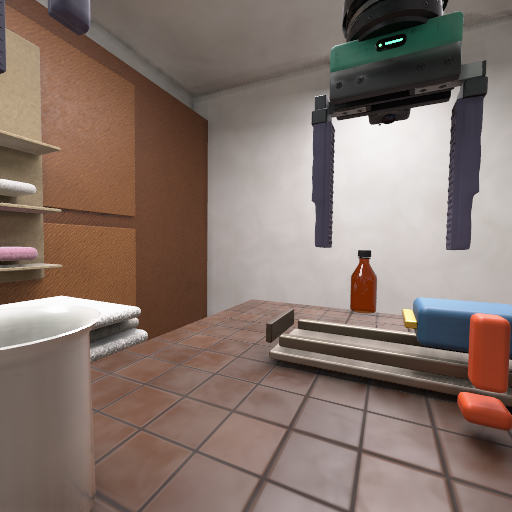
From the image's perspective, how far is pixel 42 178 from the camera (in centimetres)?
172.6

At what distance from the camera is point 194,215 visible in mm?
3128

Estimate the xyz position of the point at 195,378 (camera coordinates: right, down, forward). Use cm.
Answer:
(-6.3, 12.7, 28.8)

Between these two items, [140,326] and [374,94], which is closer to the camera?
[374,94]

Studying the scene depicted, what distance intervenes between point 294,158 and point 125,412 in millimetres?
2920

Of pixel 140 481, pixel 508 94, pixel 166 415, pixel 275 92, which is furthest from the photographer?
pixel 275 92

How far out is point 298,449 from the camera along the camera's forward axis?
0.622 ft

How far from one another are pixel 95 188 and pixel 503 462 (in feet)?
7.800

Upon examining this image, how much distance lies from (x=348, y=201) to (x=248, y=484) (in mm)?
2730

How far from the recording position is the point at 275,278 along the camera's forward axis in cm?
300.5

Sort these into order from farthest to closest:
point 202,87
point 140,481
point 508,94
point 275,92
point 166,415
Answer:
point 202,87 → point 275,92 → point 508,94 → point 166,415 → point 140,481

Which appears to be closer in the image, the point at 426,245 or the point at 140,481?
the point at 140,481

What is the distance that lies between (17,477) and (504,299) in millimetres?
2927

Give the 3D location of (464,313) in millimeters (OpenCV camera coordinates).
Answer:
(194, 54, 259)

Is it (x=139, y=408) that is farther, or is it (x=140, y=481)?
(x=139, y=408)

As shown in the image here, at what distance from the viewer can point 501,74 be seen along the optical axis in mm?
2147

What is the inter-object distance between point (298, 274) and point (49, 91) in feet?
7.943

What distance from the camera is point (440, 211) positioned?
2.345 m

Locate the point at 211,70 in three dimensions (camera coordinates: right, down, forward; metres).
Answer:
(-0.455, -1.898, 2.839)

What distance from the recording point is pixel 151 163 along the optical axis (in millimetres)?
2542

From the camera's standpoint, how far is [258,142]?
119.56 inches

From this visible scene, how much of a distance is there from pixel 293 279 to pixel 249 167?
133.0cm

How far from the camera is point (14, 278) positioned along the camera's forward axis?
5.204 feet
